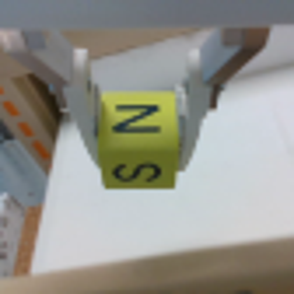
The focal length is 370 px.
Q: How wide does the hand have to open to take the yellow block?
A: 3.6 centimeters.
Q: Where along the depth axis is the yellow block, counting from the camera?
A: 17.1 centimeters.
